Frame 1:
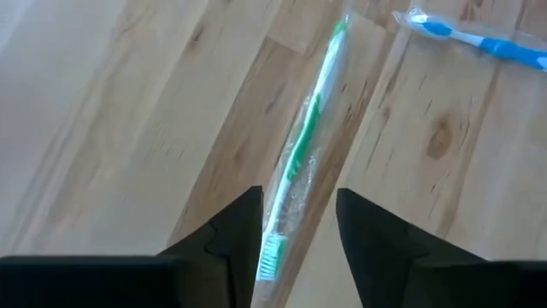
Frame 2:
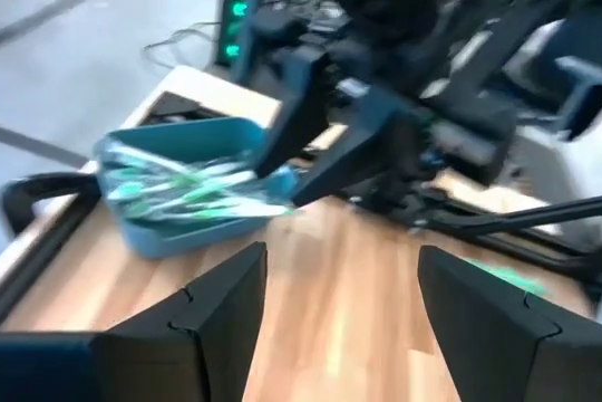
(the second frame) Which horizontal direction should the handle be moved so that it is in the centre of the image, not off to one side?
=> right
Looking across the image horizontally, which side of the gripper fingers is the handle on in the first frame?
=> right
